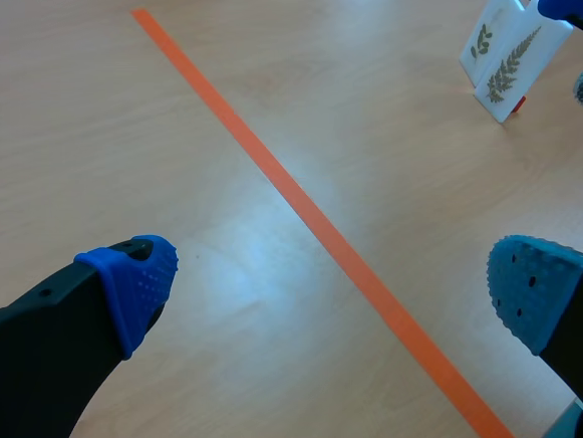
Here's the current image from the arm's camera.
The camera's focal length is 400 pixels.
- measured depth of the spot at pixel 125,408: 23.1 cm.
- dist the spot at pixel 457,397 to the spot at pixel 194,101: 33.5 cm.
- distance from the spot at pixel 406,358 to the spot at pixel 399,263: 7.5 cm.
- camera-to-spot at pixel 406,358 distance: 26.7 cm.
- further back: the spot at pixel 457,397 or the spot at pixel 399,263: The spot at pixel 399,263.
